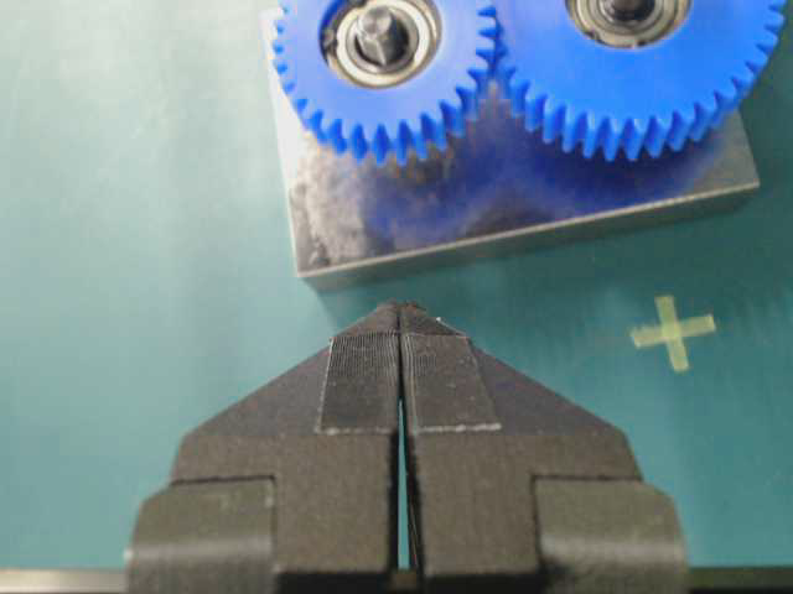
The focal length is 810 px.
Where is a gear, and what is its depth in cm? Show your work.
Location: (362, 105)
Endpoints: (281, 82), (486, 82)
Size in pixels = 486 - 281 = 205 px
True size ≈ 5.5 cm
Depth = focal length * true size / size in pixels = 810 * 5.5 / 205 = 21.7 cm
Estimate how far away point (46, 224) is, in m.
0.305
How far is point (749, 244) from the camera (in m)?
0.263
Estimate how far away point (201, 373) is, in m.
0.283
